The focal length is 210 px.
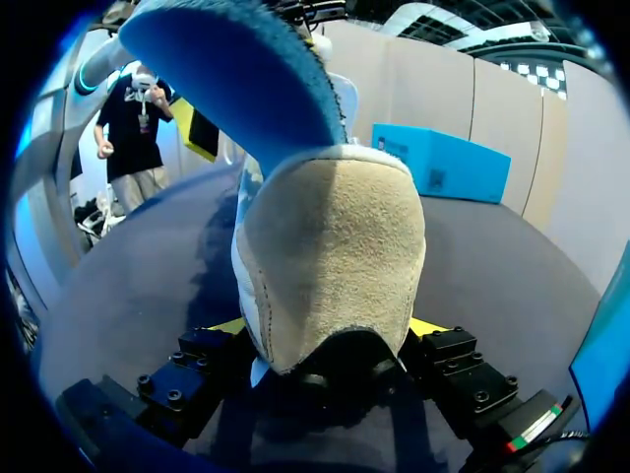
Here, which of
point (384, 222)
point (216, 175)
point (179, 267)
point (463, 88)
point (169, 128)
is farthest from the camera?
point (169, 128)

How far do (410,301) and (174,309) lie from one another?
6.97 inches

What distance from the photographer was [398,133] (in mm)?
452

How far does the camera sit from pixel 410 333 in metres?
0.089

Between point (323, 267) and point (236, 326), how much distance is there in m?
0.062

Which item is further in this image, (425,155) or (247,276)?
(425,155)

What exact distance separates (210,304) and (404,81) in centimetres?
203.6

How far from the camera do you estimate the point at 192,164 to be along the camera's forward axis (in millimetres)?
1697

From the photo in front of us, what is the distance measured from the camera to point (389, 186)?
0.063 m

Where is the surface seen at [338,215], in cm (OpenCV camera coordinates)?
(0.3, -0.8, 6.1)

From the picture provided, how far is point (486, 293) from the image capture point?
6.46 inches

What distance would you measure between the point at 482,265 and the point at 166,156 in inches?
92.58

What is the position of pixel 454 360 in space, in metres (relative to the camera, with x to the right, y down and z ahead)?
(0.052, 0.049, 0.064)

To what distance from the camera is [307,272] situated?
0.063 m

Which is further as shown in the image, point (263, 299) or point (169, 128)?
point (169, 128)

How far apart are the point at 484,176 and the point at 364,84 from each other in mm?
1505

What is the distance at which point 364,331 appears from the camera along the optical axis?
0.066 meters

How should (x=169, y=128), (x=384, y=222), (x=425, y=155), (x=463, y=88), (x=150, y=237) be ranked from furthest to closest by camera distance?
1. (x=169, y=128)
2. (x=463, y=88)
3. (x=425, y=155)
4. (x=150, y=237)
5. (x=384, y=222)

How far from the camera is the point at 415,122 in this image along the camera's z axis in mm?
1522

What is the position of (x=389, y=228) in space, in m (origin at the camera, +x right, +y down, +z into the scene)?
(0.020, -0.005, 0.065)

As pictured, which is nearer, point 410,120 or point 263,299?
point 263,299

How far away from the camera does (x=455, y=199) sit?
1.325 feet

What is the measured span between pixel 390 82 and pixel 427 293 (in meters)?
1.927
